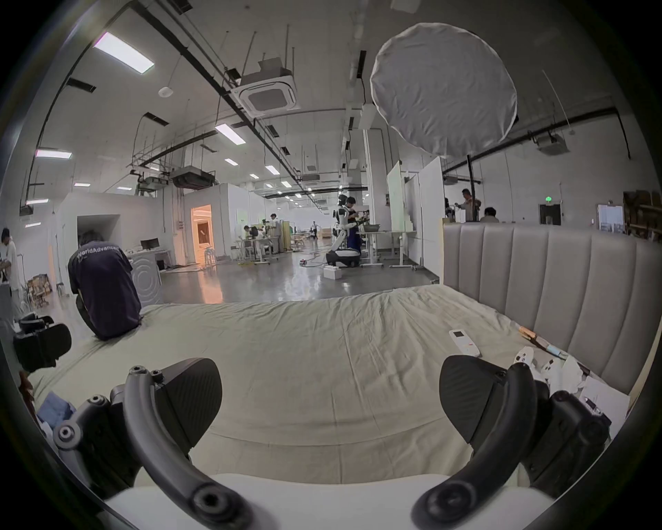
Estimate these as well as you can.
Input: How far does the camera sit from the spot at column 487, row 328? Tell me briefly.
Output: Its depth is about 19.8 in.
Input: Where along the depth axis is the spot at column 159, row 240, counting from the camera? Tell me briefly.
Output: It's roughly 216.6 in from the lens.
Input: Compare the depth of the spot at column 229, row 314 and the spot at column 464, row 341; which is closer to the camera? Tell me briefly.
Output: The spot at column 464, row 341 is the nearer one.
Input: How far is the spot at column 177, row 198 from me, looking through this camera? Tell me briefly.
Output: 227.3 in.
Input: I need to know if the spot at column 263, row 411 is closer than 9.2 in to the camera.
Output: no
